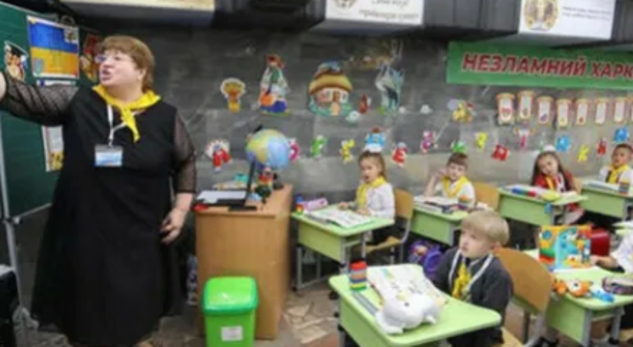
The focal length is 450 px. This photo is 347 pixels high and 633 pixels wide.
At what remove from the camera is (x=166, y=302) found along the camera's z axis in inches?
92.0

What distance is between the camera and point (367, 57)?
3.94 m

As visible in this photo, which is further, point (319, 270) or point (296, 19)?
point (319, 270)

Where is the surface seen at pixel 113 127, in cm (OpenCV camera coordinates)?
(-86, -20, 195)

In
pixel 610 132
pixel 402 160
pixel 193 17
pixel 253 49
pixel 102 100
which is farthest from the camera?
pixel 610 132

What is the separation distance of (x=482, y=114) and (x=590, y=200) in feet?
4.70

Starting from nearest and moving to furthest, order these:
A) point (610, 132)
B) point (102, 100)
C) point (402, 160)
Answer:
point (102, 100) → point (402, 160) → point (610, 132)

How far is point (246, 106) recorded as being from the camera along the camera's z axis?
3674 millimetres

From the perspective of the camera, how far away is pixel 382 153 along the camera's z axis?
4122mm

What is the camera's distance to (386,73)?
4.03 meters

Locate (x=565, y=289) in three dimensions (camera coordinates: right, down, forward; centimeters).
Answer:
(121, 56, 212)

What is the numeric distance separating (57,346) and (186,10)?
220 cm

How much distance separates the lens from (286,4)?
2.88 metres

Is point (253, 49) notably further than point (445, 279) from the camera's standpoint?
Yes

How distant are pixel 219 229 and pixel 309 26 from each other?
1640 mm

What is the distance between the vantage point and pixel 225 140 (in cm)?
367

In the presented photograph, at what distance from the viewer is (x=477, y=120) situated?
4.46 meters

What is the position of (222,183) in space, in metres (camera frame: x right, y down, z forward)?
(-0.76, 0.08, 3.69)

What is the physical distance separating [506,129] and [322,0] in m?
2.62

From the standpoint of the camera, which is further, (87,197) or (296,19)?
(296,19)

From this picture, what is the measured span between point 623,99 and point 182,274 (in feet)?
17.1

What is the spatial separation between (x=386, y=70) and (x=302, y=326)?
2312mm

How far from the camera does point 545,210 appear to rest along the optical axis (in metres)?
3.81
